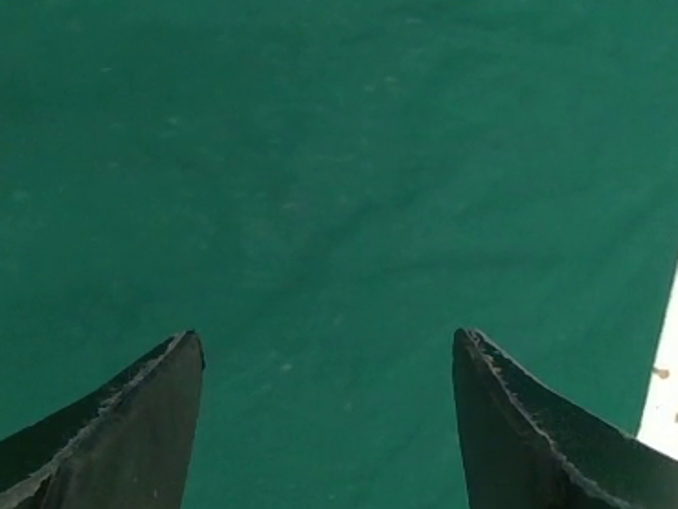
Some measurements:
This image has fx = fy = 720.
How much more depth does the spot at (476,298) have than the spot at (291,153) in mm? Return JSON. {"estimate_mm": 61}
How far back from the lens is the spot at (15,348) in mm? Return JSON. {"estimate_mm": 246}
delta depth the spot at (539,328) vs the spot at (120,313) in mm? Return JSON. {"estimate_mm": 98}
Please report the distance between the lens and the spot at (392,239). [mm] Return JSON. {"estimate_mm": 303}
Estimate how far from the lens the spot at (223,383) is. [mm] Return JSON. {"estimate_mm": 285}
